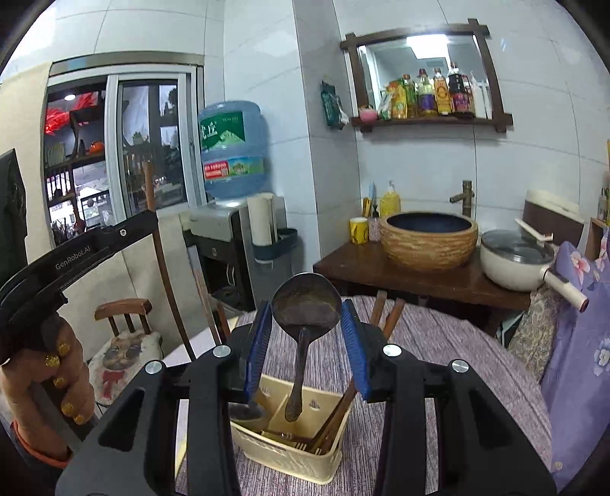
Q1. Is it the spot at (311, 158) or the spot at (280, 223) that's farther from the camera?
A1. spot at (280, 223)

Q2. depth check: the spot at (173, 185) vs the spot at (350, 434), which is farther
A2. spot at (173, 185)

Q3. What is the depth value of the spot at (381, 111) in inches? Number only.
A3. 34.3

Q4. Give me the range from the camera to the spot at (244, 97). Give it in inches. Number only.
A4. 35.5

